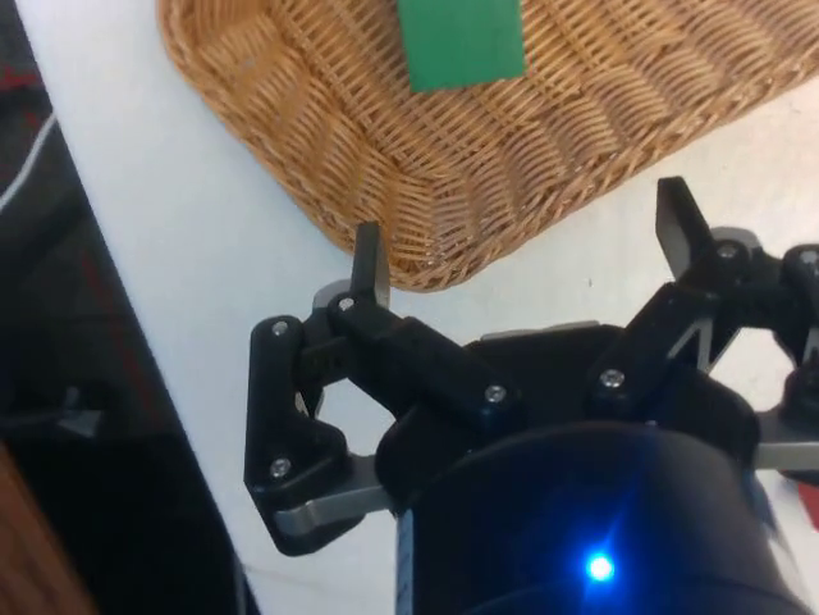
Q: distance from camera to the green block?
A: 32.2 cm
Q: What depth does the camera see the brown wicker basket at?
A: 39.0 cm
